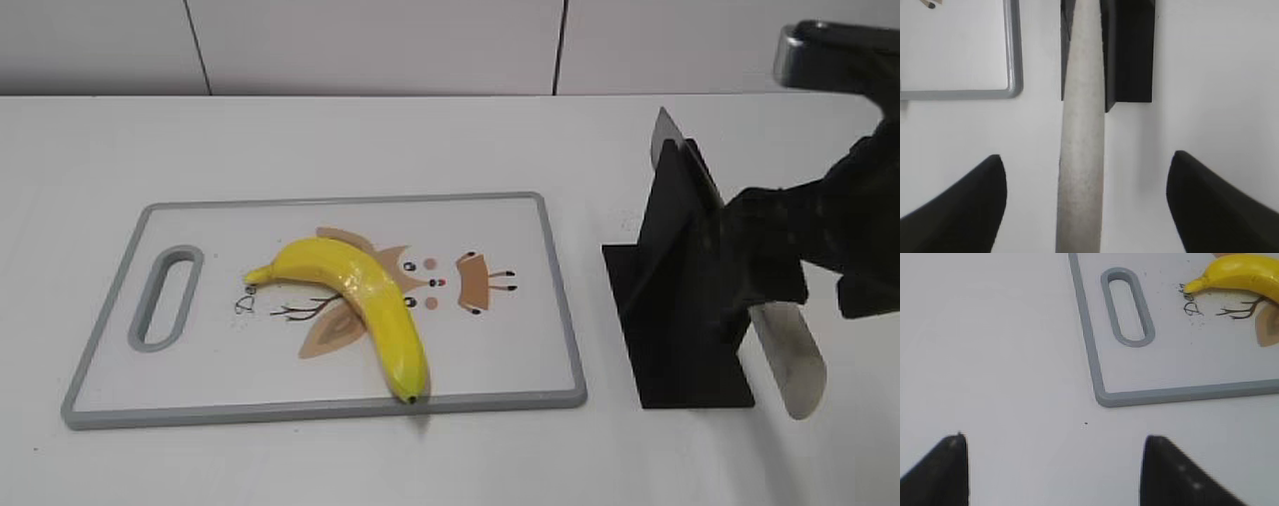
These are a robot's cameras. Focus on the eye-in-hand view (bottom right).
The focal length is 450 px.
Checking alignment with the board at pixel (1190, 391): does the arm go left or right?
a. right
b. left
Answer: a.
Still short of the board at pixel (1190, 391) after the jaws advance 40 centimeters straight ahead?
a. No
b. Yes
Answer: a.
